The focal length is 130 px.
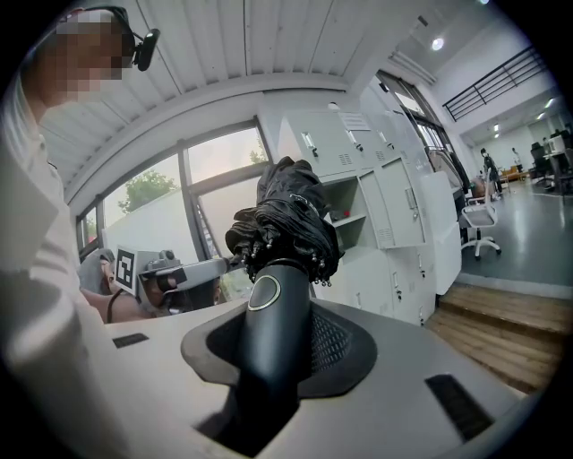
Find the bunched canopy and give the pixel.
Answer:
(287,215)

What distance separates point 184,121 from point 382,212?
194.0 centimetres

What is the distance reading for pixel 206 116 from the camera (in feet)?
3.519

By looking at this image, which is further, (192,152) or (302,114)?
(192,152)

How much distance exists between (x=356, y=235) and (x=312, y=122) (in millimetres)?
786

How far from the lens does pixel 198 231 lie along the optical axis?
1193mm

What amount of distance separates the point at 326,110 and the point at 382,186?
1.997 ft

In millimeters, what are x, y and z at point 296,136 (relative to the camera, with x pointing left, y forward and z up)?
(-57, 651, 500)

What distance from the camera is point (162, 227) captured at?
1167mm

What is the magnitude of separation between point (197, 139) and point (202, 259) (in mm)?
1411

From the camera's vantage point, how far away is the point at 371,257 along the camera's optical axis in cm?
66.5

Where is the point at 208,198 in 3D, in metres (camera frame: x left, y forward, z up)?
(0.841, 1.323, 0.327)

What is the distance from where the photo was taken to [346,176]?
2.226 feet

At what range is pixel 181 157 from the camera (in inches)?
46.45

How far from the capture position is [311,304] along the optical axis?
9.5 centimetres

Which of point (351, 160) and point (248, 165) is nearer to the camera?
point (351, 160)

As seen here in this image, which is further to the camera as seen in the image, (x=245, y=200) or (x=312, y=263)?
(x=245, y=200)

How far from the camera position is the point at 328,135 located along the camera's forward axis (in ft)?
2.229
